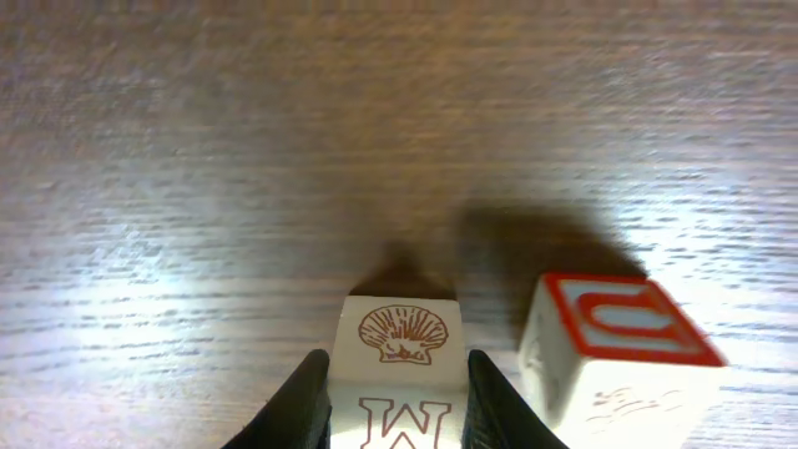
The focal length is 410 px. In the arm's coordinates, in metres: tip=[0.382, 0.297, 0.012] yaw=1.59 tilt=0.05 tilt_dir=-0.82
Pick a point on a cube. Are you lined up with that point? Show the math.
Cube: at (621, 366)
Where the gripper would land: (394, 371)
Gap right in the image ~ 0.045 m
Gap up in the image ~ 0.014 m
Image right, in the arm's axes = (cos(yaw), sin(yaw)) = (cos(1.59), sin(1.59)) = (-0.019, 1.000)
Image up, in the arm's axes = (-sin(yaw), cos(yaw)) = (-1.000, -0.019)
Move = gap right * image right + gap up * image up = 0.045 * (-0.019, 1.000) + 0.014 * (-1.000, -0.019) = (-0.015, 0.045) m
New position = tip + move = (0.382, 0.297) + (-0.015, 0.045) = (0.367, 0.342) m
Length of the move = sqrt((-0.015)**2 + 0.045**2) = 0.047 m
Lined up (within 0.02 m)? 0.047 >= 0.02, so no
